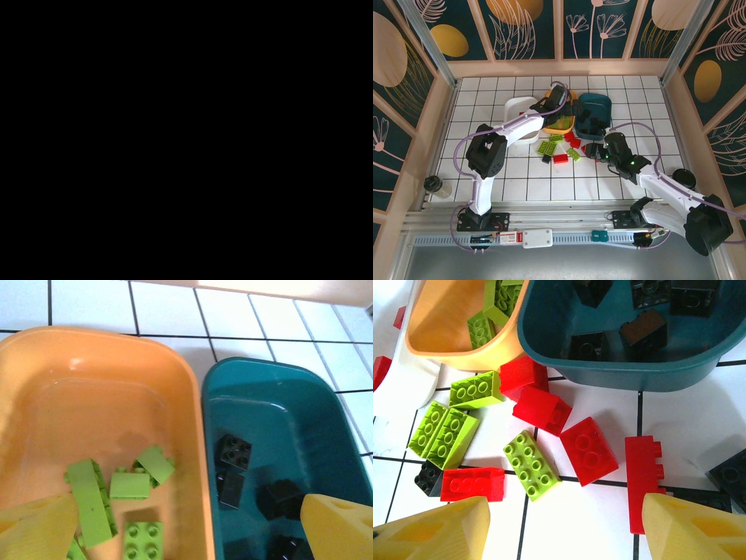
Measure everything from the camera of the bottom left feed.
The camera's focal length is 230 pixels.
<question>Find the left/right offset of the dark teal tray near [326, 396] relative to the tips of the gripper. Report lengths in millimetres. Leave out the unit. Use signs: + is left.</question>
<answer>-157</answer>
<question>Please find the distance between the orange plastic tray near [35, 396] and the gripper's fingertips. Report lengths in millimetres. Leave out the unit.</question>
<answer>197</answer>
